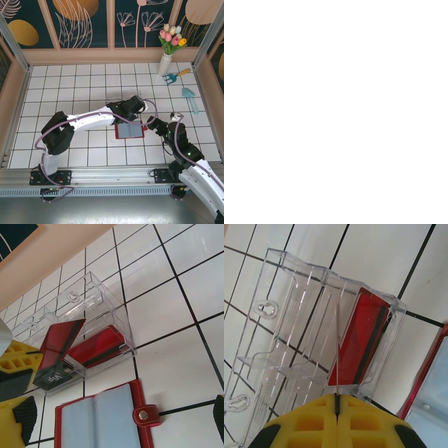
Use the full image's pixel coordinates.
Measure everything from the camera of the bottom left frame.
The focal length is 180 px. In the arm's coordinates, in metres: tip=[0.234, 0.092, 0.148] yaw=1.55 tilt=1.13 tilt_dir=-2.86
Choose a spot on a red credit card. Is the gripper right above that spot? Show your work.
Red credit card: pixel (60, 343)
Going straight down, the gripper lands at: (197, 431)
Error right in the image ≈ -0.113 m
Error up in the image ≈ 0.096 m
Image right, in the arm's axes = (cos(yaw), sin(yaw)) = (cos(1.55), sin(1.55)) = (0.021, 1.000)
Image up, in the arm's axes = (-sin(yaw), cos(yaw)) = (-1.000, 0.021)
Move = error right × image right + error up × image up = -0.113 × (0.021, 1.000) + 0.096 × (-1.000, 0.021) = (-0.098, -0.111) m
Target = tip + move = (0.234, 0.092) + (-0.098, -0.111) = (0.136, -0.019) m
Length of the move = √((-0.098)² + (-0.111)²) = 0.148 m
Lined up (within 0.02 m)? 0.148 ≥ 0.02, so no
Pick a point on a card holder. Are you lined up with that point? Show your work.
Card holder: pixel (94, 424)
Going straight down, the gripper lands at: (197, 431)
Error right in the image ≈ -0.132 m
Error up in the image ≈ 0.017 m
Image right, in the arm's axes = (cos(yaw), sin(yaw)) = (cos(1.55), sin(1.55)) = (0.021, 1.000)
Image up, in the arm's axes = (-sin(yaw), cos(yaw)) = (-1.000, 0.021)
Move = error right × image right + error up × image up = -0.132 × (0.021, 1.000) + 0.017 × (-1.000, 0.021) = (-0.020, -0.132) m
Target = tip + move = (0.234, 0.092) + (-0.020, -0.132) = (0.214, -0.040) m
Length of the move = √((-0.020)² + (-0.132)²) = 0.134 m
Lined up (within 0.02 m)? 0.134 ≥ 0.02, so no
